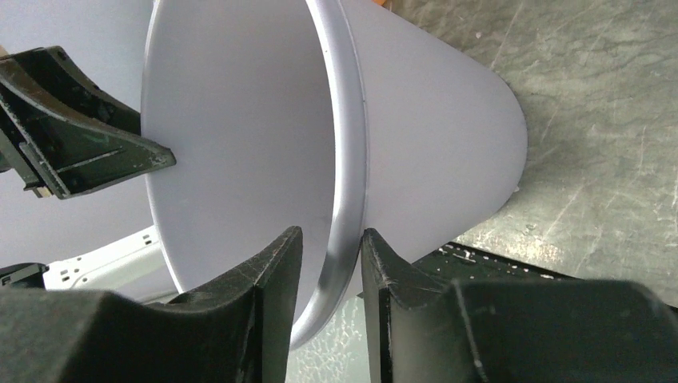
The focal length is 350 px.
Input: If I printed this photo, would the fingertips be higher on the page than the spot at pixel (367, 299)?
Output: yes
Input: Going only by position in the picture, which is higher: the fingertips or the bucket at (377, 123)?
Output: the bucket at (377, 123)
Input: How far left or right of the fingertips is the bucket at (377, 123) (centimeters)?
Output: right by 1.9 cm
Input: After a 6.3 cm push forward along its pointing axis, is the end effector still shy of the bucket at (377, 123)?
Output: no
